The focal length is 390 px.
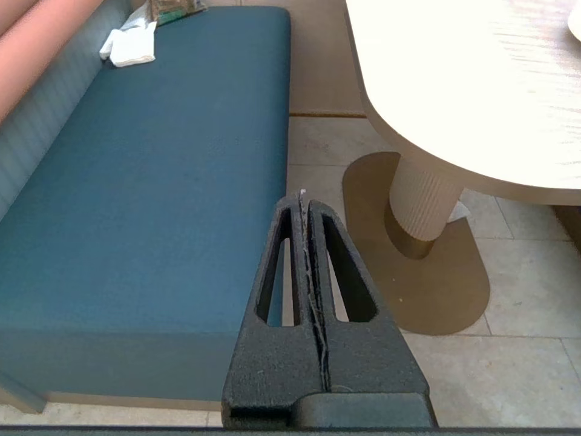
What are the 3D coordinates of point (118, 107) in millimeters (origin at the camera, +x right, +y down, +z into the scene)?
(-399, -257, 890)

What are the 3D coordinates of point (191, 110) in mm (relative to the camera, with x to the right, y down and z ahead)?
(-227, -244, 885)

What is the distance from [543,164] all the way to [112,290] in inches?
21.91

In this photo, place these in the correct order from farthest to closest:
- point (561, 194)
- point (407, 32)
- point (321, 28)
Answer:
point (321, 28) → point (407, 32) → point (561, 194)

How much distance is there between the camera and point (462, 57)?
1.657 ft

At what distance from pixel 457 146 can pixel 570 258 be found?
1.073 metres

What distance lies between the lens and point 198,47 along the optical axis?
3.560 ft

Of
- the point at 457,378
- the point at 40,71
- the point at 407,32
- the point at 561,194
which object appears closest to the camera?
the point at 561,194

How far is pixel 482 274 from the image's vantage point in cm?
113.3

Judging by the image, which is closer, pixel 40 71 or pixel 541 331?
pixel 40 71

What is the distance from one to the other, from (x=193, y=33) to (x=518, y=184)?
41.82 inches

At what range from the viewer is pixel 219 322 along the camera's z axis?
0.551 m

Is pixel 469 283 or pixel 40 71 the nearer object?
pixel 40 71

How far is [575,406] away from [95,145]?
1215 millimetres

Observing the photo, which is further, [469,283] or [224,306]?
[469,283]

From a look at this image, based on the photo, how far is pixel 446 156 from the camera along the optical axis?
375 mm

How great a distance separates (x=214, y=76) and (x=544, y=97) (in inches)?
29.32

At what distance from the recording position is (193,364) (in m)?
0.630

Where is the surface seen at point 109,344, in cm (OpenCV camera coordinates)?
(-26.9, 18.7, 56.5)

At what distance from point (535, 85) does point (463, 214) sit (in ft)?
2.815

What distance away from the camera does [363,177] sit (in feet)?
4.463

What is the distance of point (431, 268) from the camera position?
113.4cm

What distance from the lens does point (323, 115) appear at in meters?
1.614
